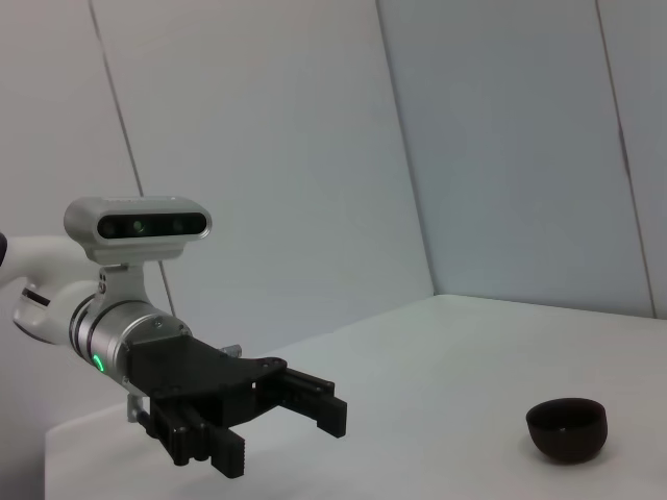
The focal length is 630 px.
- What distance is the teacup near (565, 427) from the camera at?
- 17.5 in
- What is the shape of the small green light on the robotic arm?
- The green light has a narrow, curved shape.
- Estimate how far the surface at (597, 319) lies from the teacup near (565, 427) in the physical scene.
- 11.7 in
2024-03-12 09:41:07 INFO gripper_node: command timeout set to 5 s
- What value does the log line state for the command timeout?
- The log line states that the command timeout is set to 5 s.
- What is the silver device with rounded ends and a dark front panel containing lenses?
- A camera module
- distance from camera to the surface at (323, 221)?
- 36.3 in
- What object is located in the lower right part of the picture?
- The object is a small dark bowl.
